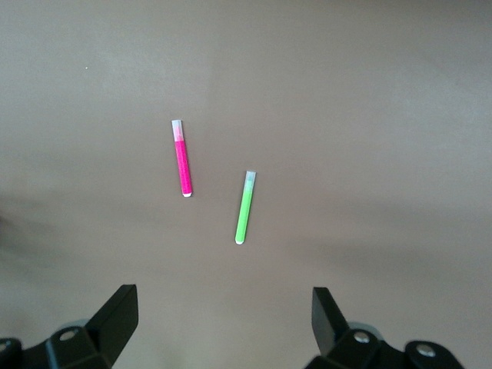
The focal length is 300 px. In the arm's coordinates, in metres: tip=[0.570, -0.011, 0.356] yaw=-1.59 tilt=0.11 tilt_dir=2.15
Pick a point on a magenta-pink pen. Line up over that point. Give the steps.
Magenta-pink pen: at (183, 168)
Spot straight below the gripper: (257, 183)
Error right in the picture ≈ -0.128 m
Error up in the picture ≈ 0.028 m
Picture right, in the arm's axes = (cos(yaw), sin(yaw)) = (cos(-1.59), sin(-1.59)) = (-0.019, -1.000)
Picture up, in the arm's axes = (-sin(yaw), cos(yaw)) = (1.000, -0.019)
Move = error right × picture right + error up × picture up = -0.128 × (-0.019, -1.000) + 0.028 × (1.000, -0.019) = (0.030, 0.127) m
Target = tip + move = (0.570, -0.011) + (0.030, 0.127) = (0.600, 0.116) m
Distance to move = √(0.030² + 0.127²) = 0.130 m
Lined up before moving (within 0.02 m)? 0.130 ≥ 0.02, so no
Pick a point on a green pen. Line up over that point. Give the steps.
Green pen: at (250, 174)
Spot straight below the gripper: (257, 183)
Error right in the picture ≈ -0.012 m
Error up in the picture ≈ 0.016 m
Picture right, in the arm's axes = (cos(yaw), sin(yaw)) = (cos(-1.59), sin(-1.59)) = (-0.019, -1.000)
Picture up, in the arm's axes = (-sin(yaw), cos(yaw)) = (1.000, -0.019)
Move = error right × picture right + error up × picture up = -0.012 × (-0.019, -1.000) + 0.016 × (1.000, -0.019) = (0.016, 0.012) m
Target = tip + move = (0.570, -0.011) + (0.016, 0.012) = (0.586, 0.001) m
Distance to move = √(0.016² + 0.012²) = 0.02000 m
Lined up before moving (within 0.02 m)? 0.02000 ≥ 0.02, so no
